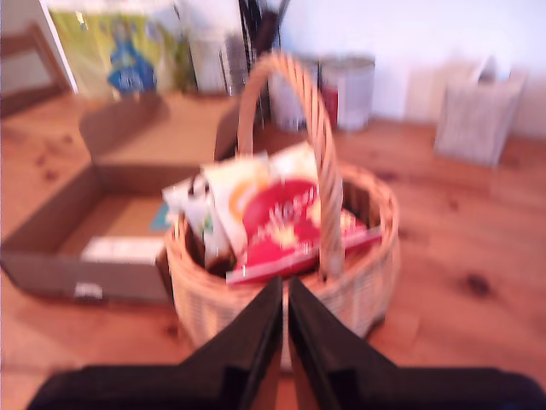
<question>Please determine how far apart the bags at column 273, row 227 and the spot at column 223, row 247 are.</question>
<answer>roughly 0.051 m</answer>
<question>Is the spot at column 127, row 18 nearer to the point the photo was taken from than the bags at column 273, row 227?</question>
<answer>no</answer>
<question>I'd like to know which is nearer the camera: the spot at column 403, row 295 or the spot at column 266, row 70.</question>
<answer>the spot at column 266, row 70</answer>
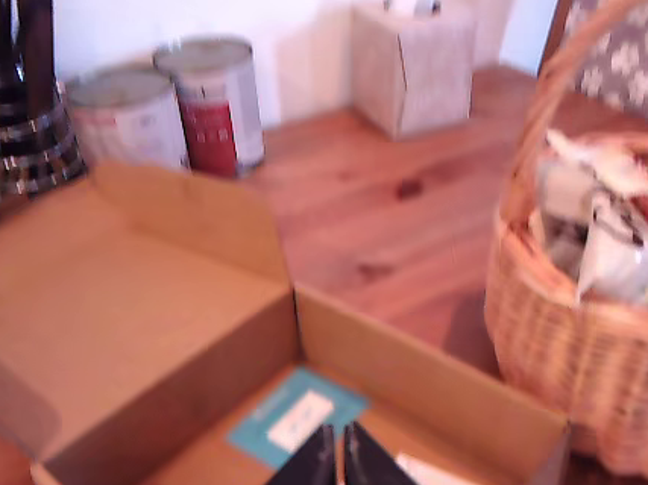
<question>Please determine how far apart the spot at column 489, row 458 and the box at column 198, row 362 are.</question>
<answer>roughly 0.183 m</answer>
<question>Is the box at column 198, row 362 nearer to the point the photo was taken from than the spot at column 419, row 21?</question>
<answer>yes</answer>
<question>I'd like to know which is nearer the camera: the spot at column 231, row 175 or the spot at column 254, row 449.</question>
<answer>the spot at column 254, row 449</answer>
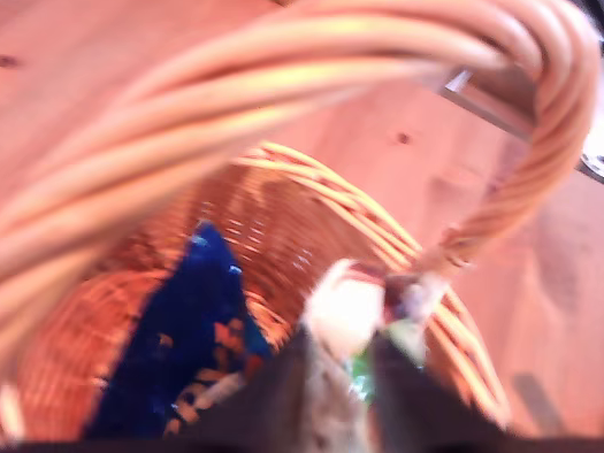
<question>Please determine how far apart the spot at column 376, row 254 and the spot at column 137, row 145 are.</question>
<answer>roughly 0.191 m</answer>
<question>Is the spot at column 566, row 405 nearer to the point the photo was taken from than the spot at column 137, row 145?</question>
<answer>no</answer>
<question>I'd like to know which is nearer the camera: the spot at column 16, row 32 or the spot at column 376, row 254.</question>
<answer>the spot at column 376, row 254</answer>
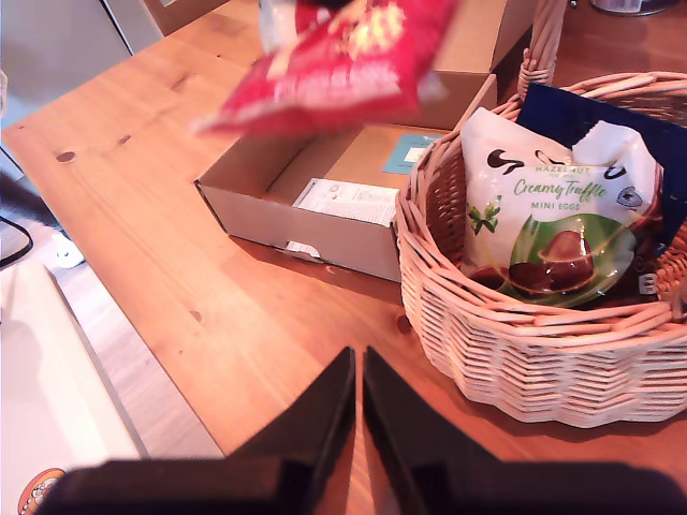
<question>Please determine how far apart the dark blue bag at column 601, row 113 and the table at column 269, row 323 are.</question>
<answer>roughly 0.269 m</answer>
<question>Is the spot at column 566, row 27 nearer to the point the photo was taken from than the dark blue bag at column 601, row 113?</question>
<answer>no</answer>
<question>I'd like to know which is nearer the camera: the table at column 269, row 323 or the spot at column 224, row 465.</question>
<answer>the spot at column 224, row 465</answer>
